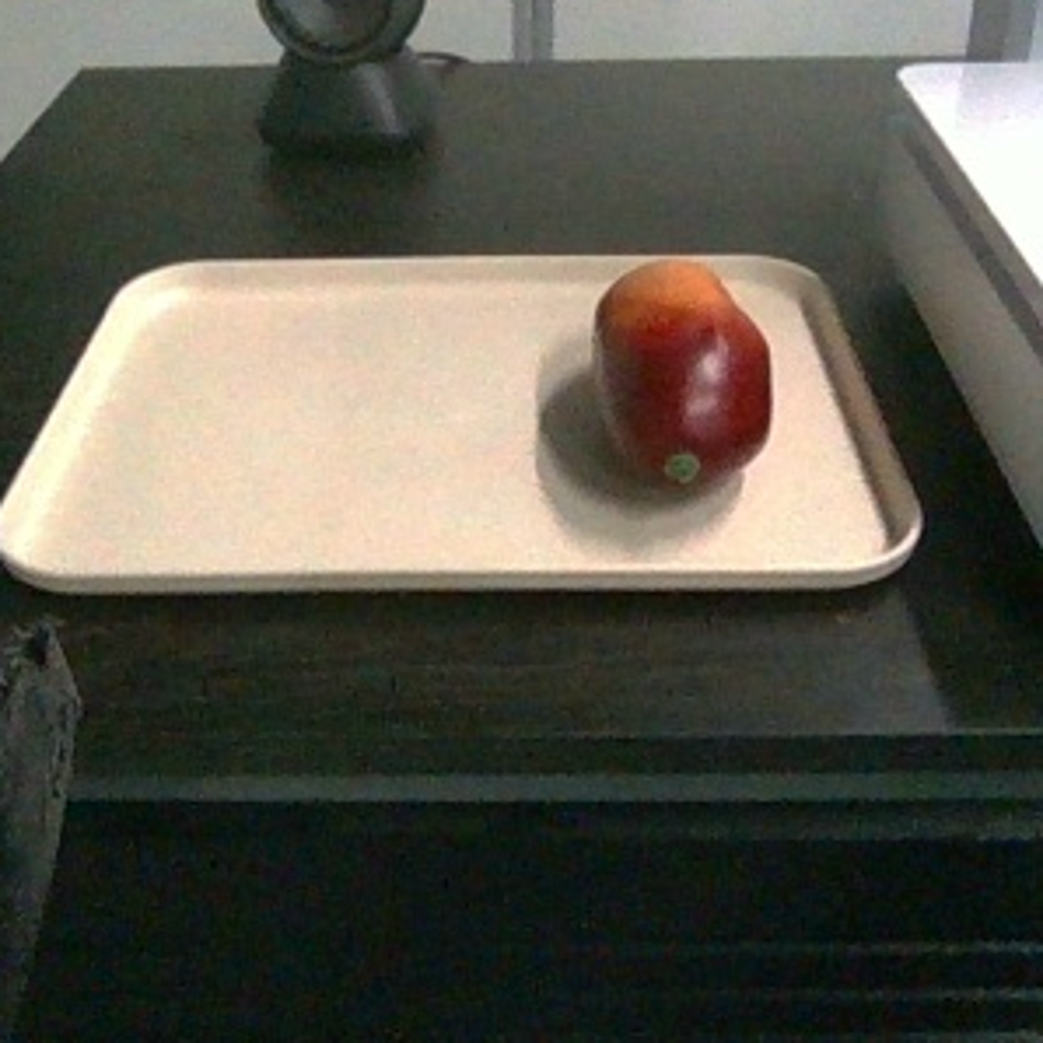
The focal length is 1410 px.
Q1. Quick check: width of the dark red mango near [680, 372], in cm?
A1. 5.8 centimeters.

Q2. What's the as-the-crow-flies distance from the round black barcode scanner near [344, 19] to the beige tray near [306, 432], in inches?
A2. 12.1 inches.

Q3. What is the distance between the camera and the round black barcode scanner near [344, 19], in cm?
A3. 74.5 centimeters.

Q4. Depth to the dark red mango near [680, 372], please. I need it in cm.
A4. 46.0 centimeters.

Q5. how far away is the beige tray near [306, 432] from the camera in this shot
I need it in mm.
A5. 522 millimeters.

